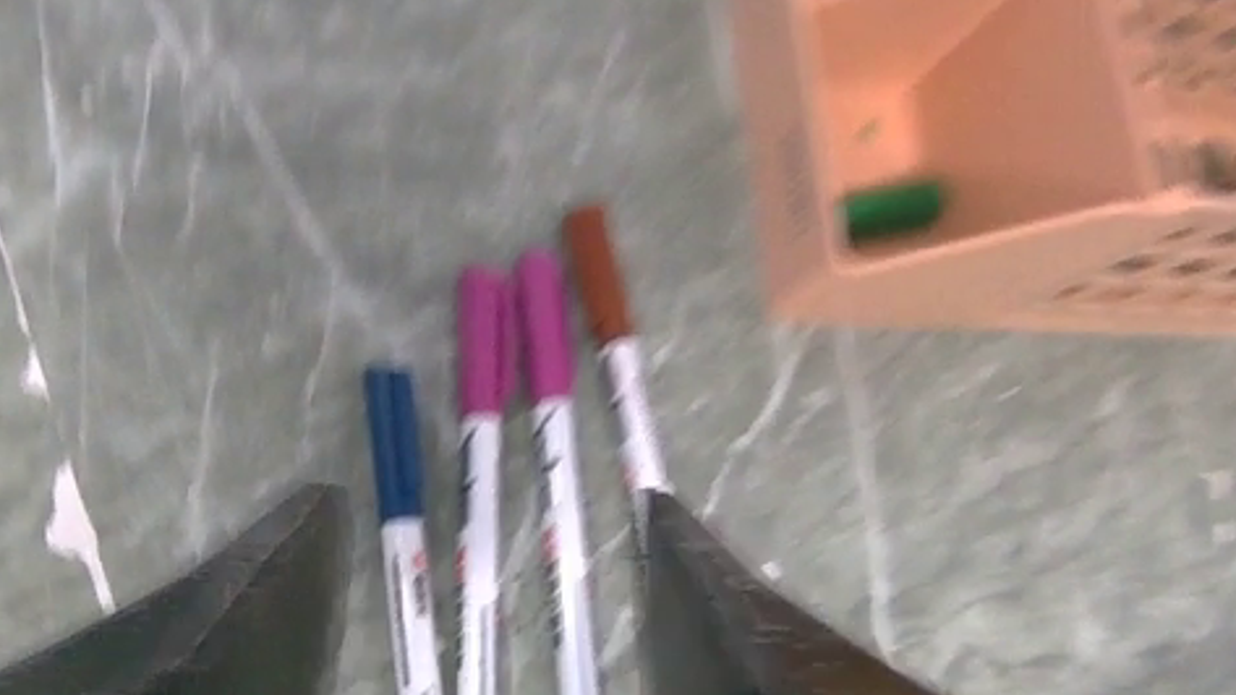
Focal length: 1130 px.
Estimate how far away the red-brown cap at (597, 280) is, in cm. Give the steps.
Physical span ≈ 3.9 cm
Endpoints: (579, 207), (613, 341)
Apparent span = √((613 - 579)² + (341 - 207)²) = 138 px
Depth = focal length × physical span / apparent span = 1130 × 3.9 / 138 = 31.9 cm
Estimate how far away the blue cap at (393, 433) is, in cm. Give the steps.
Physical span ≈ 3.7 cm
Endpoints: (387, 368), (401, 516)
Apparent span = √((401 - 387)² + (516 - 368)²) = 149 px
Depth = focal length × physical span / apparent span = 1130 × 3.7 / 149 = 28.1 cm
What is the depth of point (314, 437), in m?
0.285
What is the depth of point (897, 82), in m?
0.360
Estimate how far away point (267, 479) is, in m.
0.279
